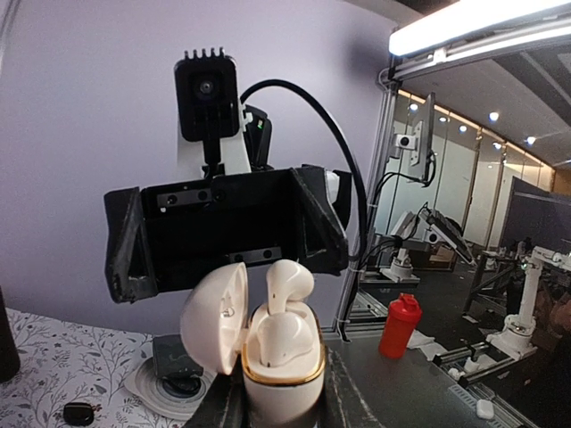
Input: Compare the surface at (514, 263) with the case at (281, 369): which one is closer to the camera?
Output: case at (281, 369)
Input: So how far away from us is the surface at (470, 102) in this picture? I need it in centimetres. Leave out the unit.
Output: 374.2
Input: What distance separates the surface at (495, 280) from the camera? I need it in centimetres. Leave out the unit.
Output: 288.6
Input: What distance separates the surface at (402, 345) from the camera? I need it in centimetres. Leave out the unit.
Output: 71.4
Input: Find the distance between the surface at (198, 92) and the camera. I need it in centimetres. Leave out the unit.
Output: 16.1
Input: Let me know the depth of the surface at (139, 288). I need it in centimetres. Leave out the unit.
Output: 14.4
